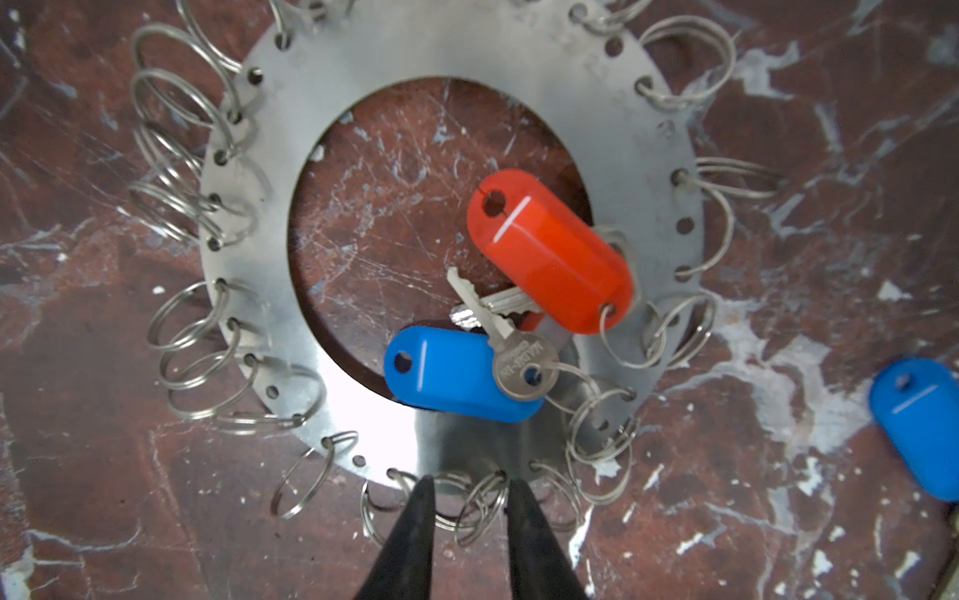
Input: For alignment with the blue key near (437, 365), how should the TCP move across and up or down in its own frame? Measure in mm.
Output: left by 7 mm, up by 27 mm
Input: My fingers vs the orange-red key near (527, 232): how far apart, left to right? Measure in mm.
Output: right by 17 mm
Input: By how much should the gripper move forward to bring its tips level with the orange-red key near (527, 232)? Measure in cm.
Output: 2.5 cm
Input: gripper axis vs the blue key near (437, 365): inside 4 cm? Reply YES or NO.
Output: YES
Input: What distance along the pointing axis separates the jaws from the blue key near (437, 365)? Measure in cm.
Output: 1.9 cm
